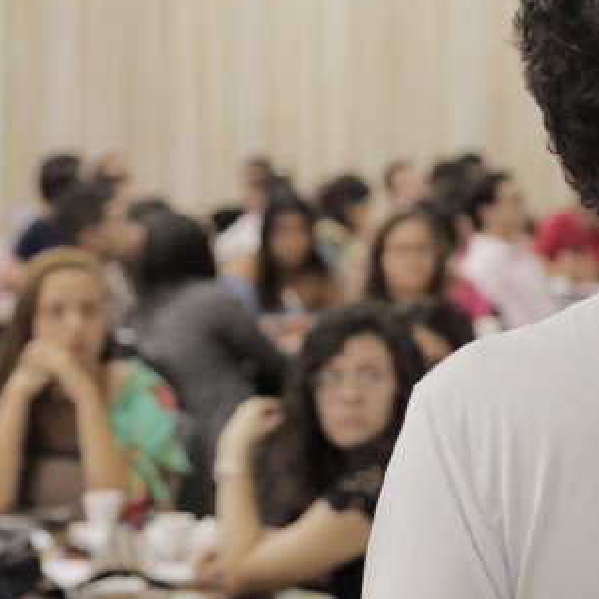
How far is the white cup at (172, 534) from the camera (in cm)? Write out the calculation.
Opposite edges: (141, 536), (190, 536)
True size ≈ 11.5 cm
Size in the image = 190 - 141 = 49 px
Focal length ≈ 2200 px
Distance = focal length · true size / size in the image = 2200 · 11.5 / 49 = 516.3 cm
